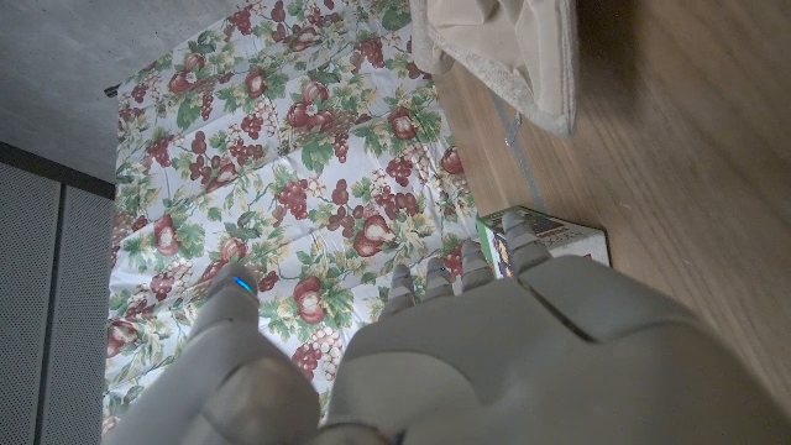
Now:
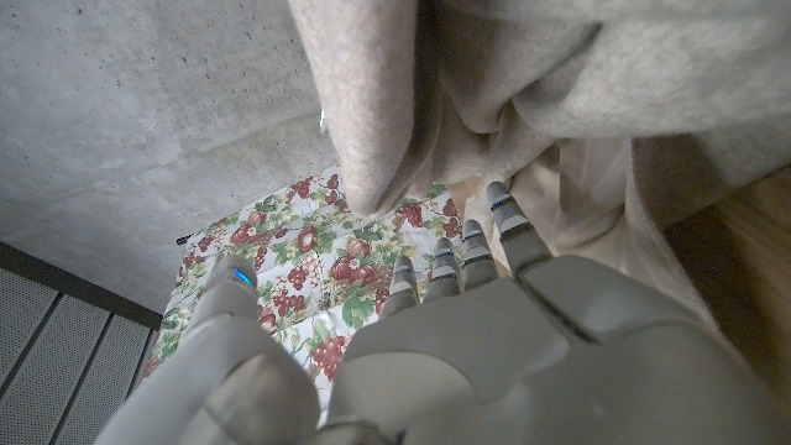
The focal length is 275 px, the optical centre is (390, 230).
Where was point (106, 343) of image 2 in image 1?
[69, 212]
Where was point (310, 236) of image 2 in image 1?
[259, 80]
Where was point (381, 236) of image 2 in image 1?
[338, 78]
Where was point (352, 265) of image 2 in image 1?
[309, 111]
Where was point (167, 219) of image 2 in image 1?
[83, 65]
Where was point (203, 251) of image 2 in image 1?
[139, 102]
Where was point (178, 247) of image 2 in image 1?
[110, 101]
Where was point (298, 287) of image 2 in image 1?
[254, 136]
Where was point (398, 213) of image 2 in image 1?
[356, 49]
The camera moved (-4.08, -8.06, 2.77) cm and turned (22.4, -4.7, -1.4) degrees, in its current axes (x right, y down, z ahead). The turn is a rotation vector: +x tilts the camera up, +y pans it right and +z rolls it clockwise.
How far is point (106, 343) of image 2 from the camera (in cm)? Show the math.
Match in image 1: (69, 212)
Lens distortion: small, but non-square pixels can throw off triangulation
Depth by eye ≈ 123.1 cm
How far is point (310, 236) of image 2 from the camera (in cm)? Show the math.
Match in image 1: (259, 80)
Lens distortion: small, but non-square pixels can throw off triangulation
Depth by eye ≈ 82.4 cm
